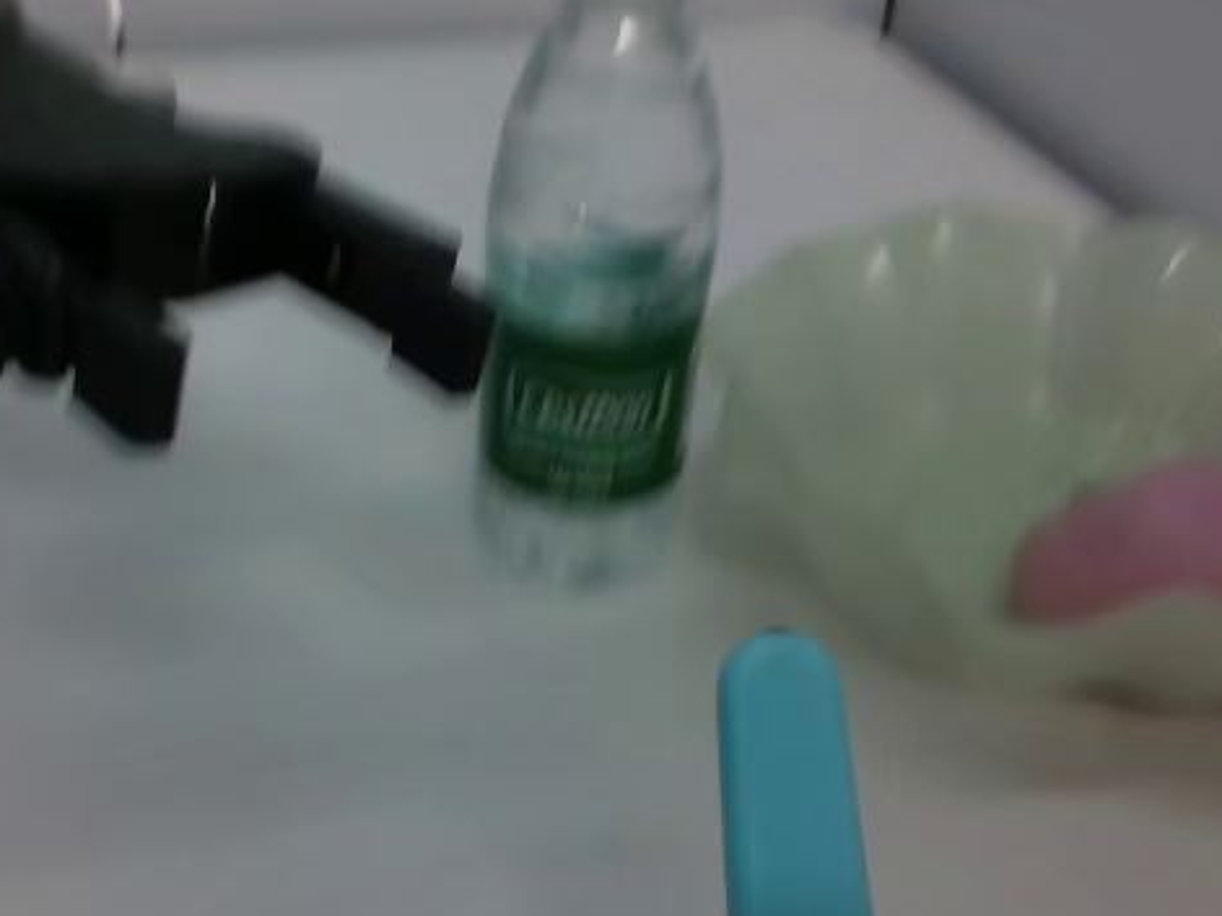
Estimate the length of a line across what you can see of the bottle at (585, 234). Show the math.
True size ≈ 5.7 cm
Endpoints: (488, 227), (713, 244)
Size in pixels = √((713 - 488)² + (244 - 227)²) = 226 px
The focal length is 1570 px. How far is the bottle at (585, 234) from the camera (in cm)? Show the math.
Distance = focal length × true size / size in pixels = 1570 × 5.7 / 226 = 39.6 cm
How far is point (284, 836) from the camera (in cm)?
37.0
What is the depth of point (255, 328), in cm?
56.6
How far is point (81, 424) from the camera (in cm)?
51.3
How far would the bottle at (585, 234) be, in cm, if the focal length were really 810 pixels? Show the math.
Distance = focal length × true size / size in pixels = 810 × 5.7 / 226 = 20.4 cm
